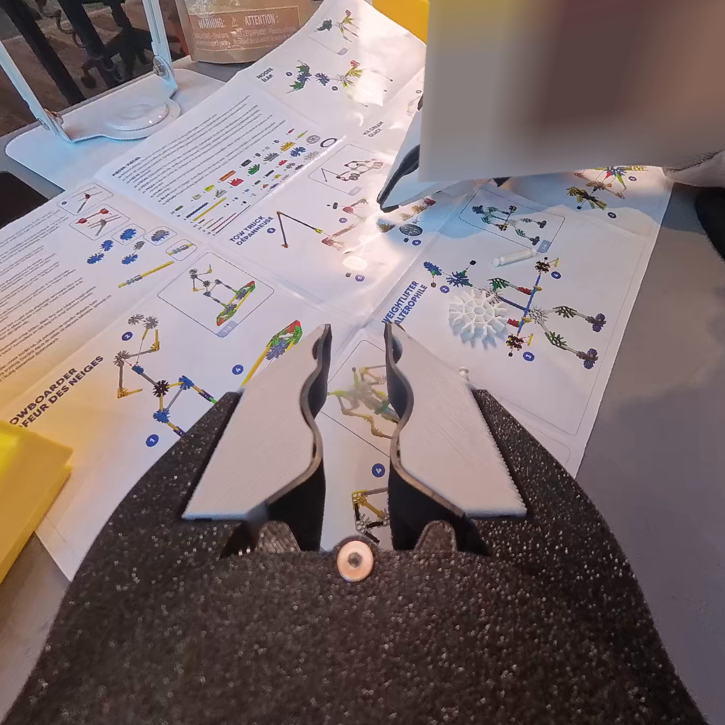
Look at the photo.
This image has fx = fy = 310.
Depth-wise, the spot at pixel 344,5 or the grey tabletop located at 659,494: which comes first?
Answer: grey tabletop located at 659,494
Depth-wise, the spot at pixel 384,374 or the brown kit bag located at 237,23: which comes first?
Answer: spot at pixel 384,374
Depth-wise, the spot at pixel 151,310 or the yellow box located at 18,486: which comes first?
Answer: yellow box located at 18,486
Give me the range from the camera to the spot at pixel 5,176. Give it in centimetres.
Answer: 30.0
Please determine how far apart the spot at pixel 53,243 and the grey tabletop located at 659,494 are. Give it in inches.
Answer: 17.0
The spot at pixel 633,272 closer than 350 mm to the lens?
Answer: Yes.
